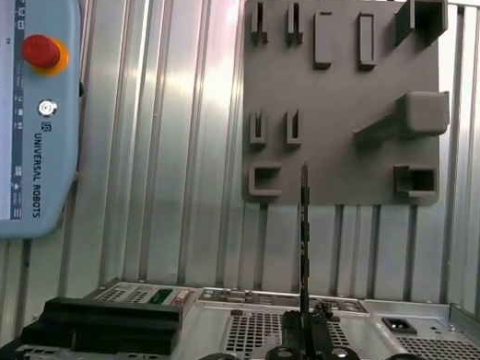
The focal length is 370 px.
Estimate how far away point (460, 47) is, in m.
0.396
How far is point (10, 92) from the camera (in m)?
0.344
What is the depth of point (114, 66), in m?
0.377
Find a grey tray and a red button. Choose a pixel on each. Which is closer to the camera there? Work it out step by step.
Grey tray: at (342, 87), depth ≈ 38.1 cm
Red button: at (41, 51), depth ≈ 32.4 cm
Compare the depths: 32.4 < 38.1
Closer: red button
